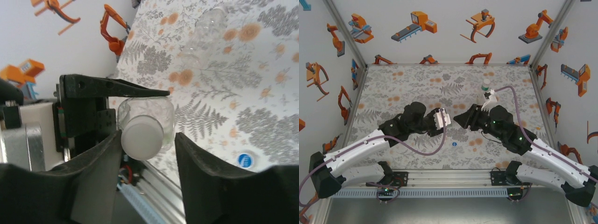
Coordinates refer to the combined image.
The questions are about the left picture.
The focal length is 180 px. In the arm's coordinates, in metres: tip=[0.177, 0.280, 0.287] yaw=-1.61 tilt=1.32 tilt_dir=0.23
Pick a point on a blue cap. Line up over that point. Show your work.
Blue cap: pixel (246, 160)
Spot straight below the gripper: (148, 134)
Offset right in the picture ~ -0.017 m (as if seen from straight overhead; perspective puts the point's pixel right of the landing spot)
Offset up in the picture ~ -0.006 m
Picture right, in the arm's axes = (cos(yaw), sin(yaw)) = (cos(-1.61), sin(-1.61)) = (-0.039, -0.999)
Picture up, in the arm's axes = (-sin(yaw), cos(yaw)) = (0.999, -0.039)
Move = offset right * picture right + offset up * picture up = -0.017 * (-0.039, -0.999) + (-0.006) * (0.999, -0.039) = (-0.005, 0.017) m
New position = tip + move = (0.177, 0.280) + (-0.005, 0.017) = (0.172, 0.297) m
Length of the move = sqrt((-0.005)**2 + 0.017**2) = 0.018 m
Already lined up (within 0.02 m)? 0.018 < 0.02, so yes
